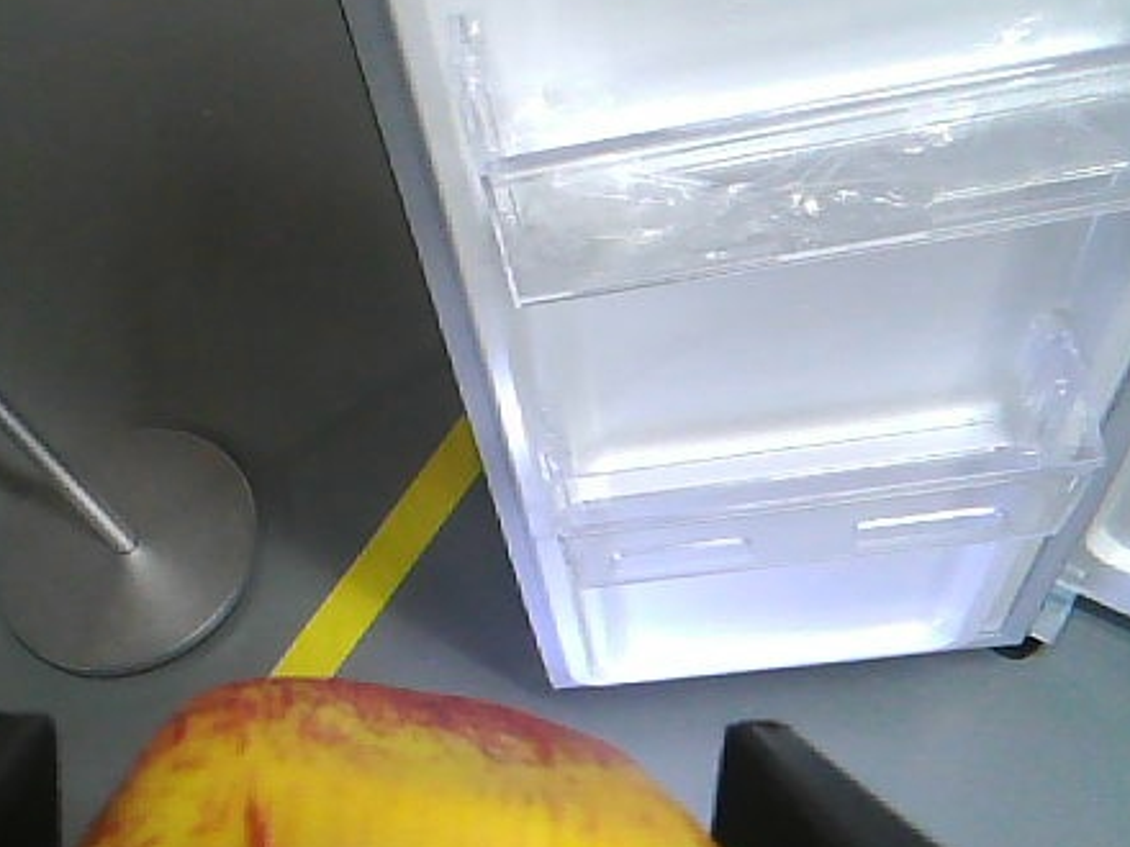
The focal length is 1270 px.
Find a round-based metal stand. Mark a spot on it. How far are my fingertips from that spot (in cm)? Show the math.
Where the fingertips would meet: pixel (396, 808), depth ≈ 12.0 cm
Round-based metal stand: pixel (93, 609), depth ≈ 123.8 cm
Ahead = object depth - fingertip depth = 123.8 - 12.0 = 111.8 cm
Right of the fingertips ≈ -29.4 cm
Down from the fingertips ≈ 8.5 cm
Distance = √(ahead² + right² + down²) = √(111.8² + (-29.4)² + 8.5²) = 115.9 cm
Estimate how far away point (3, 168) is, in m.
1.65
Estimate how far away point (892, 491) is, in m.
0.69
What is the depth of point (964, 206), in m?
0.46
